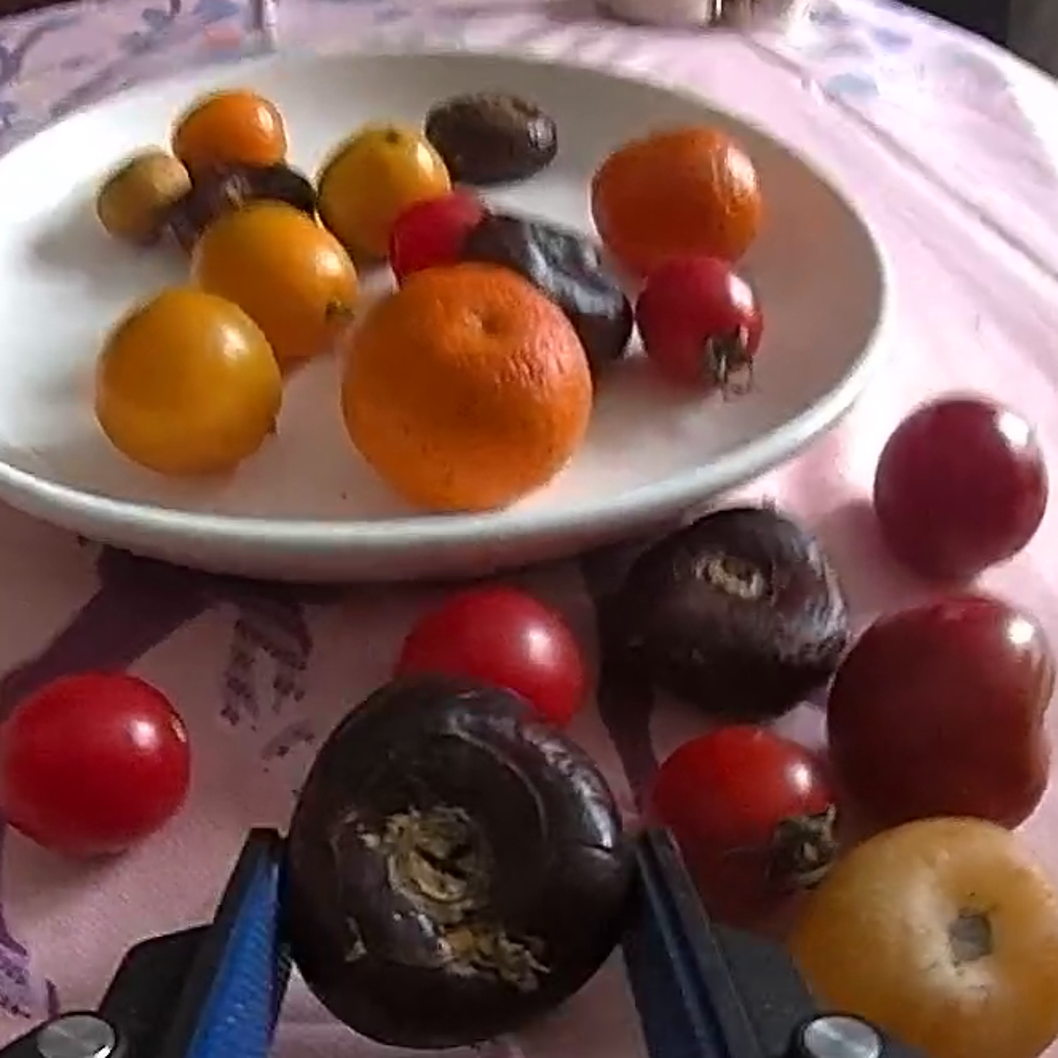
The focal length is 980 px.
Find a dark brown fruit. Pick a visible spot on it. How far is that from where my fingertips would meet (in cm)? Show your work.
Where the fingertips would meet: pixel (453, 871), depth ≈ 13.1 cm
Dark brown fruit: pixel (455, 857), depth ≈ 11.1 cm
Ahead = object depth - fingertip depth = 11.1 - 13.1 = -2.0 cm
Right of the fingertips ≈ 0.0 cm
Down from the fingertips ≈ -0.7 cm
Total distance = sqrt(ahead^2 + right^2 + down^2) = sqrt((-2.0)^2 + 0.0^2 + (-0.7)^2) = 2.1 cm
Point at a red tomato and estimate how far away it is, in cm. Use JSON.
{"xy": [91, 763], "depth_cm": 13.9}
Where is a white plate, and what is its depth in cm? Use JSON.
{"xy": [11, 288], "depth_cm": 24.2}
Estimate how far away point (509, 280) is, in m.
0.18
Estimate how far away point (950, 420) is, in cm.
18.1
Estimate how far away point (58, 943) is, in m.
0.14
